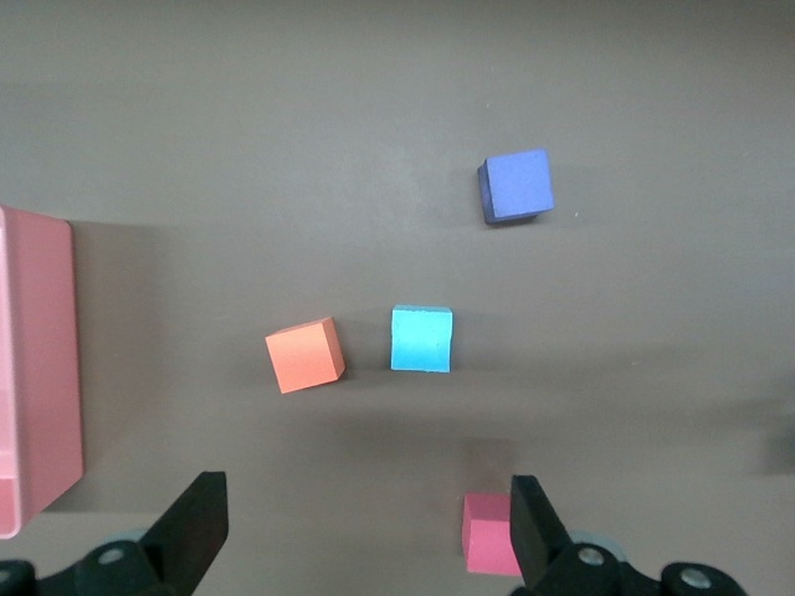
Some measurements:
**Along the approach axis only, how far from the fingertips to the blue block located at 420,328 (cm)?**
31.7 centimetres.

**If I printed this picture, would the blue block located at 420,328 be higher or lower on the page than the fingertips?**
Higher.

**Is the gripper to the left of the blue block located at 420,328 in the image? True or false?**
True.

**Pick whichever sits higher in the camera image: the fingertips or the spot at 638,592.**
The fingertips.

